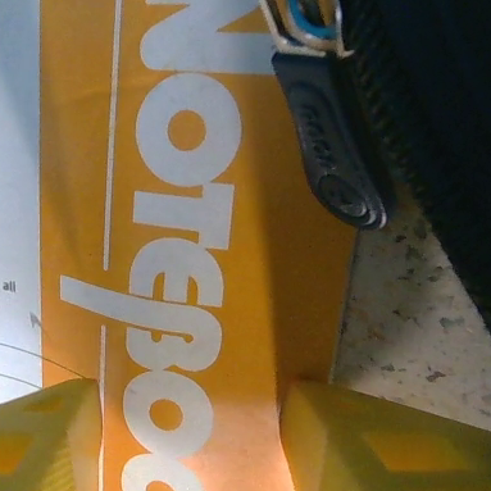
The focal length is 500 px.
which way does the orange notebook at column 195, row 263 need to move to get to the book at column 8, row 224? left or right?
left
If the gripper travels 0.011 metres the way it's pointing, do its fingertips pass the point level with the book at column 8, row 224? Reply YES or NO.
NO
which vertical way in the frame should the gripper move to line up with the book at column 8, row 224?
up
